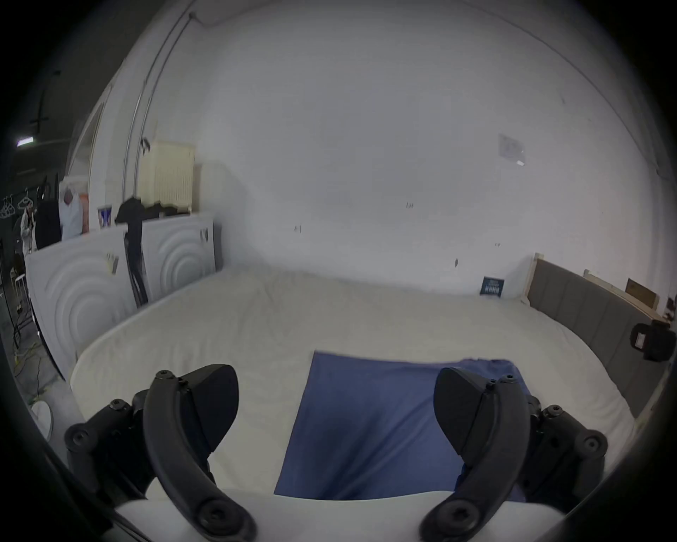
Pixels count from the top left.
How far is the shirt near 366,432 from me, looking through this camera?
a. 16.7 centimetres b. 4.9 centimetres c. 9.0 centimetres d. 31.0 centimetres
d.
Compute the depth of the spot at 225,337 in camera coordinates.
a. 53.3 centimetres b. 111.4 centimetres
a.
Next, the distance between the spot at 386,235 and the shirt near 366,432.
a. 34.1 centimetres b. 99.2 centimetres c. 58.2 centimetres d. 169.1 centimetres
b.
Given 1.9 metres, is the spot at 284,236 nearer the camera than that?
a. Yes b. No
a.
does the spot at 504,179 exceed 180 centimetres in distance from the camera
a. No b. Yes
a.
